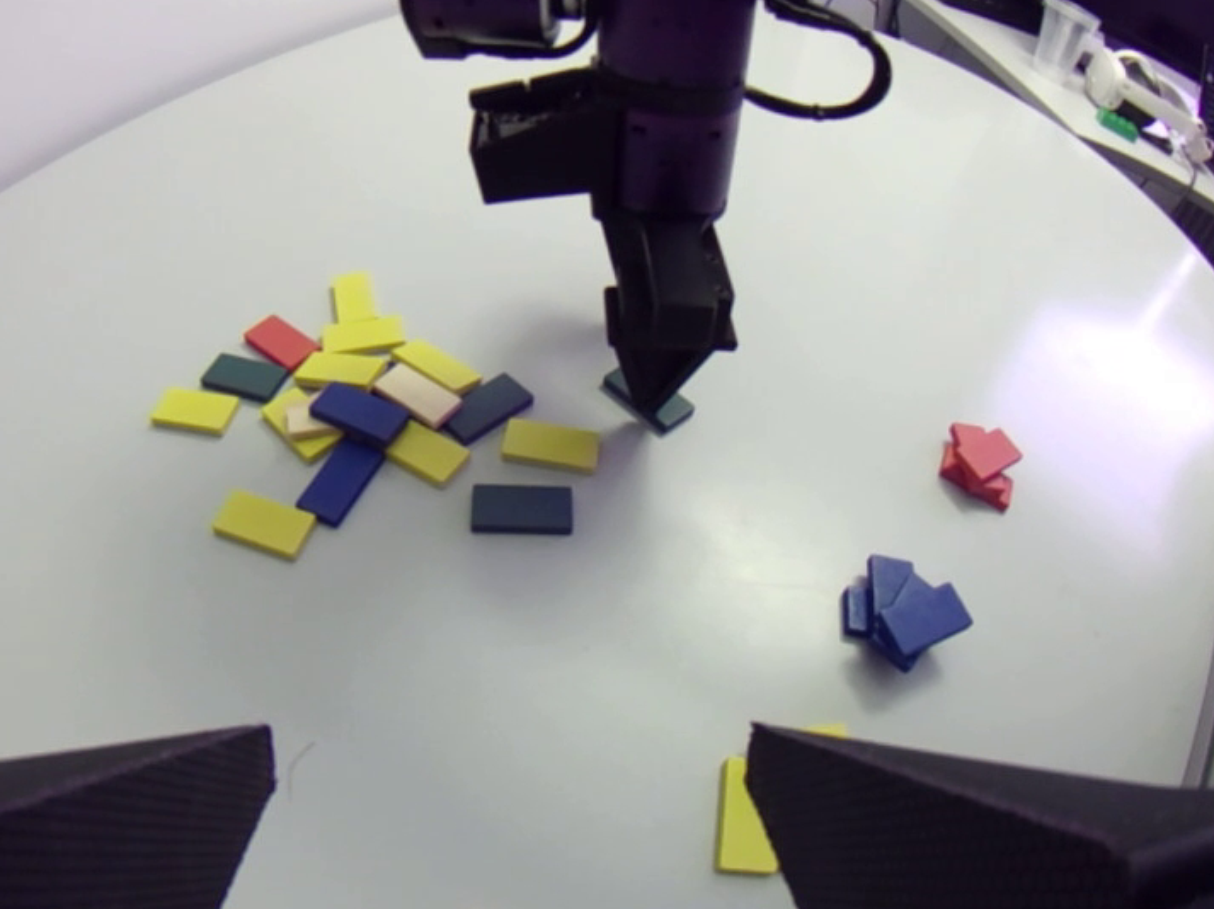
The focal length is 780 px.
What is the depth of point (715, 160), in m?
0.254
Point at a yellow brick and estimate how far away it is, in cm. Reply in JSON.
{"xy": [549, 445], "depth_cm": 34.1}
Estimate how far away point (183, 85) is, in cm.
58.6
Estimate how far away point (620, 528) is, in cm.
32.5
